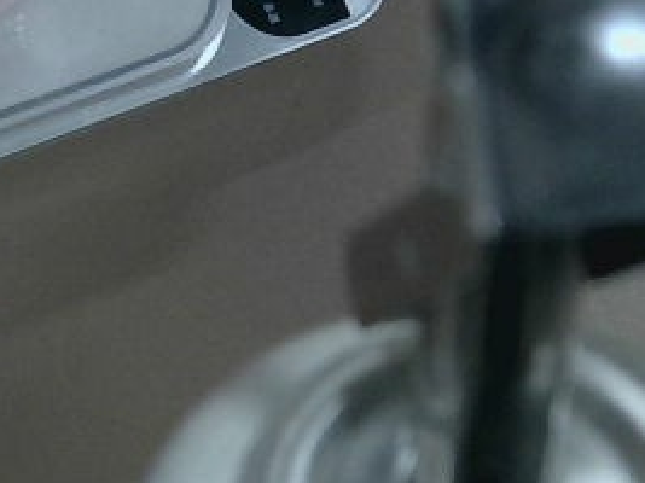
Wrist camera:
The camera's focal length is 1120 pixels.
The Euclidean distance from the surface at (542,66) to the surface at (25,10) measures 21.1 centimetres.
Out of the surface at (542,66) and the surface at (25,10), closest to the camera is the surface at (542,66).
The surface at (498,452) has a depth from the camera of 11.3 centimetres.
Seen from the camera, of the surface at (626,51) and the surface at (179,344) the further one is the surface at (179,344).
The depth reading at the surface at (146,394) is 30.8 centimetres.
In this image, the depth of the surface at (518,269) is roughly 9.3 centimetres.
